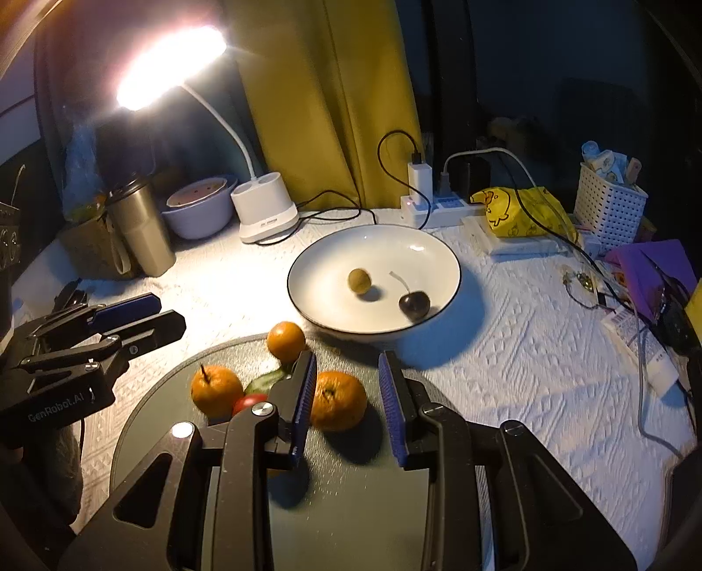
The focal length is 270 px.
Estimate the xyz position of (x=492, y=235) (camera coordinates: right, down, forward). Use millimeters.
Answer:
(184, -66, 306)

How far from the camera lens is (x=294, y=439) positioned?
7.0 cm

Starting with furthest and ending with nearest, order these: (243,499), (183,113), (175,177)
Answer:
(175,177) > (183,113) > (243,499)

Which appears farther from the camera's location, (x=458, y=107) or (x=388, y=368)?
(x=458, y=107)

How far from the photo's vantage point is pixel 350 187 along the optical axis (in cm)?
43.6

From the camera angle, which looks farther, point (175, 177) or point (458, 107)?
point (175, 177)

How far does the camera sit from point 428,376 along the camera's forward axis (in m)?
0.203

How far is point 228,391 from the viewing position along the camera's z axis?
177 millimetres

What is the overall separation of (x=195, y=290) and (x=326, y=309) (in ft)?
0.636

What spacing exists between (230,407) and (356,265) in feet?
0.684

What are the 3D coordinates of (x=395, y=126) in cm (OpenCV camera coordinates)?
(6.9, -23.0, 33.3)

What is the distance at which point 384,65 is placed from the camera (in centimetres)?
26.0

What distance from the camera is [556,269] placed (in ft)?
0.874

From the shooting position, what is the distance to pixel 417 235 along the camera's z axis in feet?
1.030

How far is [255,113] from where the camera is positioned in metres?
0.349

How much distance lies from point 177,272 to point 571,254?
0.585 metres

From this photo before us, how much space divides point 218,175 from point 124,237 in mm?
231
